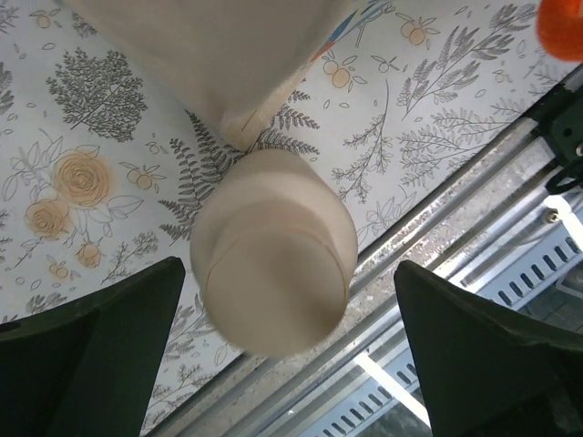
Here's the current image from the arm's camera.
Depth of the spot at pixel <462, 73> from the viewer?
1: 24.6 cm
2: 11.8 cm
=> 1: 24.6 cm
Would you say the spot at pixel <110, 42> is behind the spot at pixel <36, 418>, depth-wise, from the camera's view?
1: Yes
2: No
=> 1: Yes
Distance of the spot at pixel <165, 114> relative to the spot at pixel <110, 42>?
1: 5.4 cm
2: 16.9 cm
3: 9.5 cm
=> 1: 5.4 cm
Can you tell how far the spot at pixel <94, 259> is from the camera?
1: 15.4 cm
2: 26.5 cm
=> 2: 26.5 cm
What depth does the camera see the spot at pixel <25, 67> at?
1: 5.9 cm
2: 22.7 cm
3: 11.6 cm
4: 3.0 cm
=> 2: 22.7 cm
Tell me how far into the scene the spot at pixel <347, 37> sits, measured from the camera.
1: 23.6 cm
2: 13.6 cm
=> 1: 23.6 cm
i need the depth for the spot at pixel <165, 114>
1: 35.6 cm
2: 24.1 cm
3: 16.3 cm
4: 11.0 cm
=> 2: 24.1 cm
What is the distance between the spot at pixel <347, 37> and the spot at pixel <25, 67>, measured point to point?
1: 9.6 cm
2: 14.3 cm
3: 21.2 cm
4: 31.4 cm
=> 3: 21.2 cm
